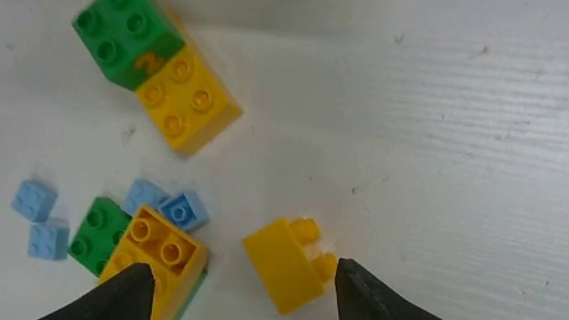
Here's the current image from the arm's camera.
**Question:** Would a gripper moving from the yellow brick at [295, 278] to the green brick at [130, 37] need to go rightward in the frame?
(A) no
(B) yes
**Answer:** (A) no

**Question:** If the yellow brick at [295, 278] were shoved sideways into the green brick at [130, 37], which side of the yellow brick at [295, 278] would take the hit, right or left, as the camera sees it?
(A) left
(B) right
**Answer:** (A) left

